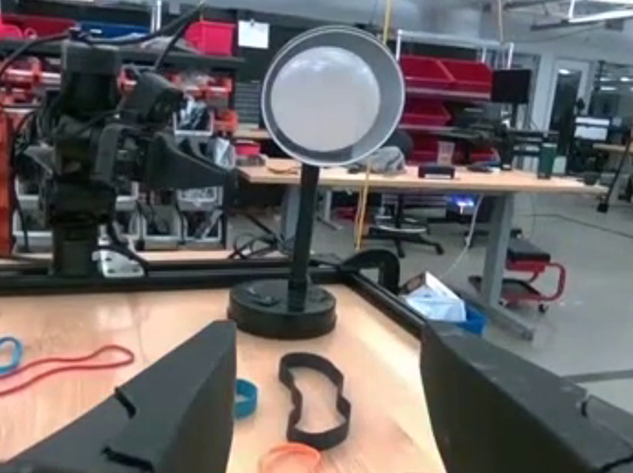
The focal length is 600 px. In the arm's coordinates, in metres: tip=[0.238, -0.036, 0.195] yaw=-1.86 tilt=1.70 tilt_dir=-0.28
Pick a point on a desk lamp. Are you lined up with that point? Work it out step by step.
Desk lamp: pixel (333, 85)
Where the gripper would land if lowered vertically: below the picture
Gap right in the picture ≈ 0.041 m
Gap up in the picture ≈ 0.424 m
Picture right, in the arm's axes = (cos(yaw), sin(yaw)) = (cos(-1.86), sin(-1.86)) = (-0.285, -0.958)
Picture up, in the arm's axes = (-sin(yaw), cos(yaw)) = (0.958, -0.285)
Move = gap right × picture right + gap up × picture up = 0.041 × (-0.285, -0.958) + 0.424 × (0.958, -0.285) = (0.395, -0.160) m
Target = tip + move = (0.238, -0.036) + (0.395, -0.160) = (0.633, -0.196) m
Length of the move = √(0.395² + (-0.160)²) = 0.426 m
Lined up (within 0.02 m)? 0.426 ≥ 0.02, so no
